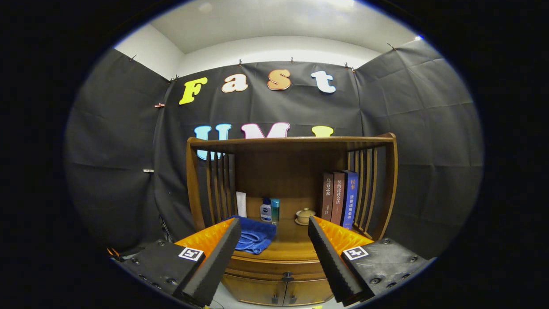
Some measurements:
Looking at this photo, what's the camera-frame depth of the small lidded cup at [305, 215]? 21.1 inches
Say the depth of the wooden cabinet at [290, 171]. 26.0 inches
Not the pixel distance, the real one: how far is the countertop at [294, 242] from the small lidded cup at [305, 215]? 6.1 inches
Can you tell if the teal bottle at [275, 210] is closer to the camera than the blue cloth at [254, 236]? Nope
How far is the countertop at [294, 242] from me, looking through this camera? 15.9 inches
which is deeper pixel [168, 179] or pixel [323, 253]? Pixel [168, 179]
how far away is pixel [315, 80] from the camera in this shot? 41.9 inches
